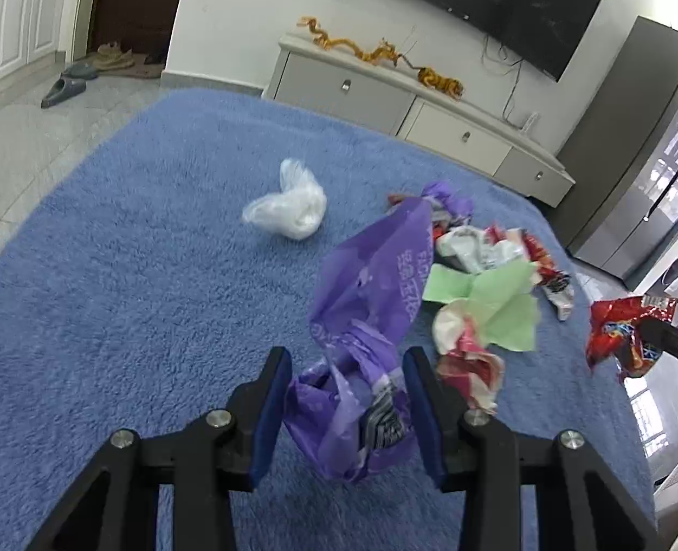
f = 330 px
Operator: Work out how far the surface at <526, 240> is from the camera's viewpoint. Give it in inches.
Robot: 11.9 in
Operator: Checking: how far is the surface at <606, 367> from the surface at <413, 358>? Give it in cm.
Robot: 33.6 cm
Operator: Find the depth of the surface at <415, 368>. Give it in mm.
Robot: 100 mm
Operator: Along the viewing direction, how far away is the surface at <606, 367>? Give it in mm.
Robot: 277 mm
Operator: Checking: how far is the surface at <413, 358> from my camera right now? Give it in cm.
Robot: 10.5 cm
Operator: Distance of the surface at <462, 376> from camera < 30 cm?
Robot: yes
